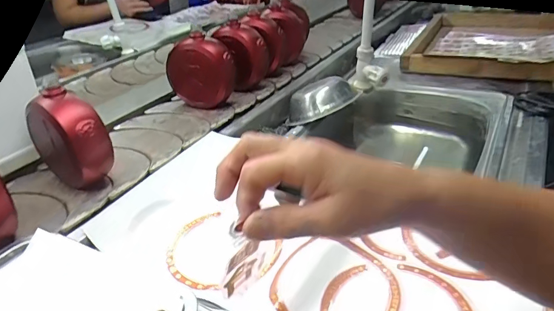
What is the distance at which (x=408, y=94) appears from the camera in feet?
3.228

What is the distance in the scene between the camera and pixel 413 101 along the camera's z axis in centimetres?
98.6

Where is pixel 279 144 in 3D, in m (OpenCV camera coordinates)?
(0.001, -0.007, 0.284)

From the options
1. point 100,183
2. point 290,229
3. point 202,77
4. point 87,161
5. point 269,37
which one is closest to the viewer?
point 290,229

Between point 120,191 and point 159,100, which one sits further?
point 159,100

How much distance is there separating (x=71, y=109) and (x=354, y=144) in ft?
2.140

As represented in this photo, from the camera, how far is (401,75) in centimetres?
104.9

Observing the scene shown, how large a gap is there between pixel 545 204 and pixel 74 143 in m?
0.535

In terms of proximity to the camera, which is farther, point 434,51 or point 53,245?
point 434,51

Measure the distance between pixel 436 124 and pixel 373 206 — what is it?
29.68 inches

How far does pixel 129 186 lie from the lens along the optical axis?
62.3cm

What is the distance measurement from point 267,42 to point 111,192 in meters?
0.590

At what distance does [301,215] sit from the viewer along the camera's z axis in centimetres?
26.4

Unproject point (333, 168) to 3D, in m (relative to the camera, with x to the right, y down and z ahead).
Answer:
(0.035, 0.008, 0.265)

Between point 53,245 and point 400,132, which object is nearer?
point 53,245

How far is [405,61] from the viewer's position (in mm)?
1058

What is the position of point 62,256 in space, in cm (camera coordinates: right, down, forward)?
(-22.4, 10.6, 44.2)

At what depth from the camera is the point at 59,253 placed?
44.5cm

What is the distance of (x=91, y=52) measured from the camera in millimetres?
1386

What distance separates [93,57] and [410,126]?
995mm

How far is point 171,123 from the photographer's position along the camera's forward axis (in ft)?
2.711

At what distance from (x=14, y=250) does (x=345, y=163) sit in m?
0.395

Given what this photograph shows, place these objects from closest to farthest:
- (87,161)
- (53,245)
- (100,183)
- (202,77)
1. (53,245)
2. (87,161)
3. (100,183)
4. (202,77)
